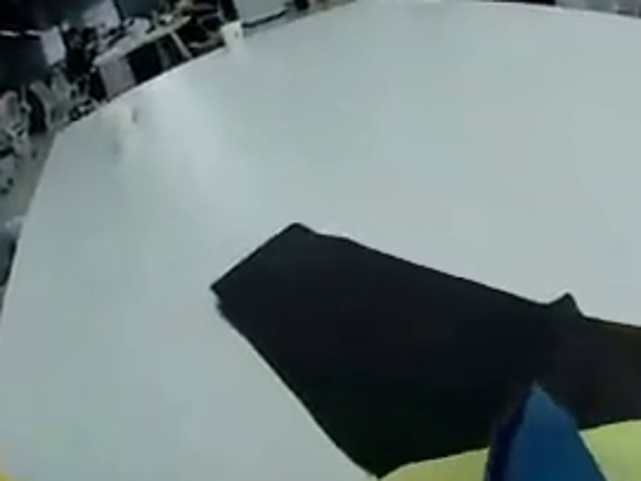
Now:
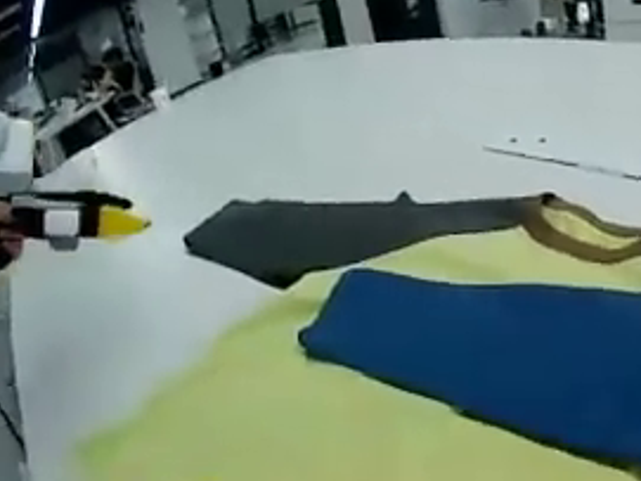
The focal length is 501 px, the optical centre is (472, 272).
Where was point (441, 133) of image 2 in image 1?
[636, 177]
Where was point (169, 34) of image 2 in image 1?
out of view
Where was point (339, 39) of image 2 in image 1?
out of view
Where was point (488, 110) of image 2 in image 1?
out of view
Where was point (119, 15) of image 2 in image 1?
out of view
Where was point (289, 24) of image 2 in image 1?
out of view
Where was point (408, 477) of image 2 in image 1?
out of view
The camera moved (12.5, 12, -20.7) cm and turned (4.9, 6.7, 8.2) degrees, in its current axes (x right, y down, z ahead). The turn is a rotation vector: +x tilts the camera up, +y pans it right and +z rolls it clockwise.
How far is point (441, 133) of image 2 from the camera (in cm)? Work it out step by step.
Same point in image 1: (636, 177)
Lens distortion: too large to triangulate
Depth ≈ 64.6 cm
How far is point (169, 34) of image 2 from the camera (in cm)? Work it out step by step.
Same point in image 1: out of view, so can't triangulate
Depth ≈ 482.0 cm
